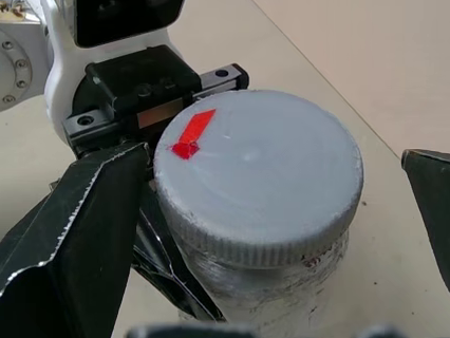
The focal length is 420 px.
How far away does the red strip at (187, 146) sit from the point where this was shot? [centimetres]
approximately 9.8 centimetres
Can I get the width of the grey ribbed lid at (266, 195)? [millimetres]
approximately 46 millimetres
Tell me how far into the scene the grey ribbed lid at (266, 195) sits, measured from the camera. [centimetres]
approximately 8.8 centimetres
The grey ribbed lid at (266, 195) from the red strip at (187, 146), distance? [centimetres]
approximately 2.3 centimetres
